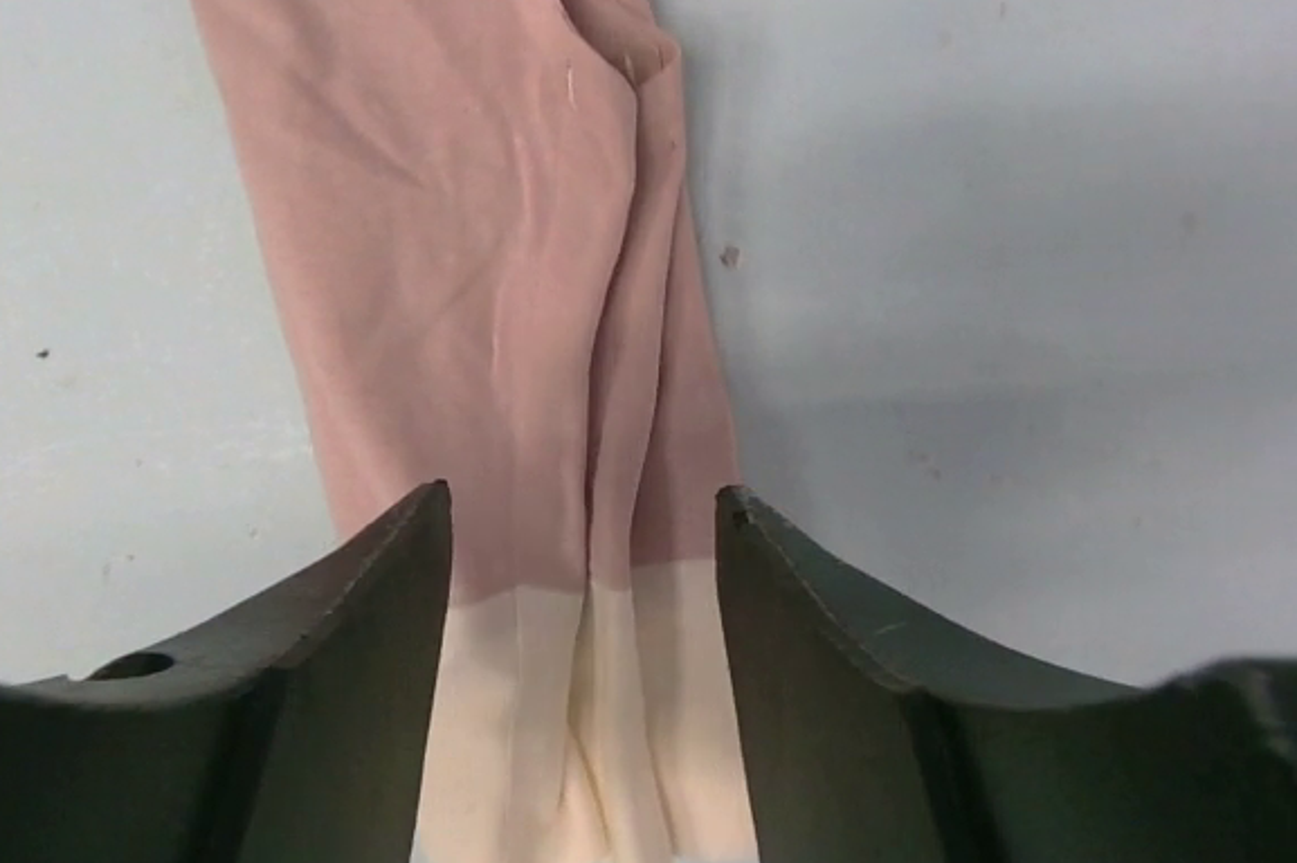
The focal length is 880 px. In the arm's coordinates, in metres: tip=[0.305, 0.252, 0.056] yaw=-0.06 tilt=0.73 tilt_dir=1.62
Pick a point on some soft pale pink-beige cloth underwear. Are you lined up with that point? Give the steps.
Soft pale pink-beige cloth underwear: pixel (450, 73)
Going straight down, the gripper lands at: (597, 463)
Gap right in the image ≈ -0.028 m
Gap up in the image ≈ 0.076 m
Image right, in the arm's axes = (cos(yaw), sin(yaw)) = (cos(-0.06), sin(-0.06)) = (0.998, -0.060)
Image up, in the arm's axes = (-sin(yaw), cos(yaw)) = (0.060, 0.998)
Move = gap right × image right + gap up × image up = -0.028 × (0.998, -0.060) + 0.076 × (0.060, 0.998) = (-0.023, 0.078) m
New position = tip + move = (0.305, 0.252) + (-0.023, 0.078) = (0.282, 0.330) m
Distance to move = √((-0.023)² + 0.078²) = 0.081 m
Lined up (within 0.02 m)? 0.081 ≥ 0.02, so no
